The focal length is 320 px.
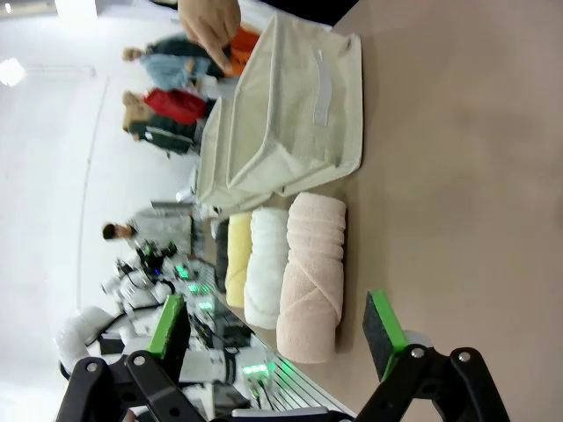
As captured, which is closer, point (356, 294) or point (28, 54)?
point (356, 294)

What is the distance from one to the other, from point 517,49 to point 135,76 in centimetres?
461.2

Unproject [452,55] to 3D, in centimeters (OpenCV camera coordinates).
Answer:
(16.9, -16.1, 25.8)

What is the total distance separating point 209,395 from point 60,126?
3.745m

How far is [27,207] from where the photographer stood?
316.0 centimetres

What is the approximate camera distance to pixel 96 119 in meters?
3.583

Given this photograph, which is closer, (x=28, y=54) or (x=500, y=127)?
(x=500, y=127)

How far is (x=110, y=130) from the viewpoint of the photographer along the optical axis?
3.666 metres

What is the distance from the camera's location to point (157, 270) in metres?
1.183

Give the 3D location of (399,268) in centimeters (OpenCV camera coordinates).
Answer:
(12.4, 5.4, 32.1)

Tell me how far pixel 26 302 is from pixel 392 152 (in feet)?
14.897

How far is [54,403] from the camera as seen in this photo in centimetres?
279.7

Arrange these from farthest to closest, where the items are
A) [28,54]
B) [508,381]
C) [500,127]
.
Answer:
1. [28,54]
2. [500,127]
3. [508,381]

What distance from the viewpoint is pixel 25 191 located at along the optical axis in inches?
123.86

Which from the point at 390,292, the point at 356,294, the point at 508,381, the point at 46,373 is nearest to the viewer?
the point at 508,381

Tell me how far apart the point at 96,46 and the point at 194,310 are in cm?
349.6

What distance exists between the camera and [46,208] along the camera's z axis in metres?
3.277

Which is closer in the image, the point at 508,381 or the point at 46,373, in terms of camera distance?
the point at 508,381

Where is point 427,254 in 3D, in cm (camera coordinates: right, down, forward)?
(14.0, 3.5, 28.5)

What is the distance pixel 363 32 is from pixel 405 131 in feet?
0.651

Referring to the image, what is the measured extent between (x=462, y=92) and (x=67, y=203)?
14.046ft

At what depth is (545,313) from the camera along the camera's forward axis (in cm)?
16.3

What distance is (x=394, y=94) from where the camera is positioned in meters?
0.345
